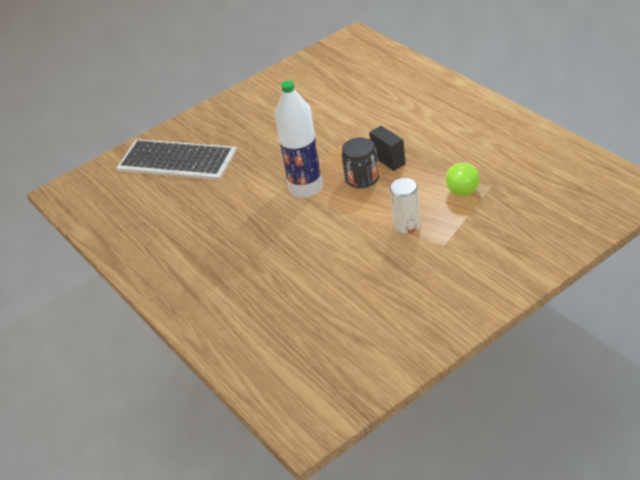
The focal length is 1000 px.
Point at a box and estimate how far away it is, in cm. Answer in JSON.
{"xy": [388, 147], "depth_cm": 251.0}
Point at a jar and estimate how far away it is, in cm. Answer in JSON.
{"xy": [360, 162], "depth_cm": 245.5}
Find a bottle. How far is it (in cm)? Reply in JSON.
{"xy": [298, 143], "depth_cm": 240.6}
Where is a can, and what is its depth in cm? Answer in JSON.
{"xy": [405, 205], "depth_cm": 230.4}
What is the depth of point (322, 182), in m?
2.54
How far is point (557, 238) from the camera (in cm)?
229.0
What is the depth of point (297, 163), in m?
2.45
